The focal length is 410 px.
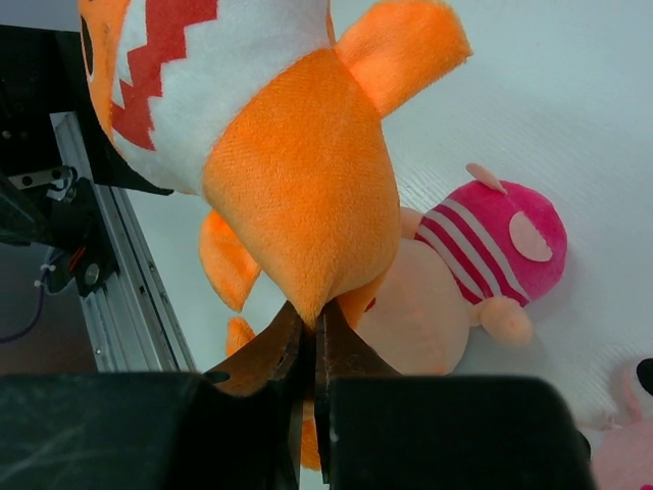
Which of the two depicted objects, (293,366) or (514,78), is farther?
(514,78)

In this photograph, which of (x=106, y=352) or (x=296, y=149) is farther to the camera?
(x=106, y=352)

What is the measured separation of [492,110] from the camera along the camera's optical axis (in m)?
0.325

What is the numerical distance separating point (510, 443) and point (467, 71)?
0.373m

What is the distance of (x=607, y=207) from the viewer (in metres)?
0.265

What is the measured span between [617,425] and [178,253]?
42.5 centimetres

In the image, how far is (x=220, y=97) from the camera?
0.117 m

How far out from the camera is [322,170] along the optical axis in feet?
0.381

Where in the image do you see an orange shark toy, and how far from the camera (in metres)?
(294, 168), 0.116 metres

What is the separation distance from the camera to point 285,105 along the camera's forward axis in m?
0.115

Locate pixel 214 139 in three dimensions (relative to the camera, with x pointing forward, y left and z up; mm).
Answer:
(121, 34, 33)

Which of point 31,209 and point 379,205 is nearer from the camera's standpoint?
point 379,205

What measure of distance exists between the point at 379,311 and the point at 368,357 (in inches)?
5.61

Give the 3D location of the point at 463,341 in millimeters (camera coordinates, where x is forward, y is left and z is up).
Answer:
(238, -80, -55)

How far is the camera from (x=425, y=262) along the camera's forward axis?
237 mm

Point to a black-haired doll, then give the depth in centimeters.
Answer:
[624, 459], 18.1 centimeters

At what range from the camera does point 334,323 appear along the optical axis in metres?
0.107

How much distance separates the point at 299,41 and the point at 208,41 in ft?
0.084

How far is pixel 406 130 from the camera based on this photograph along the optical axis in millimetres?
361
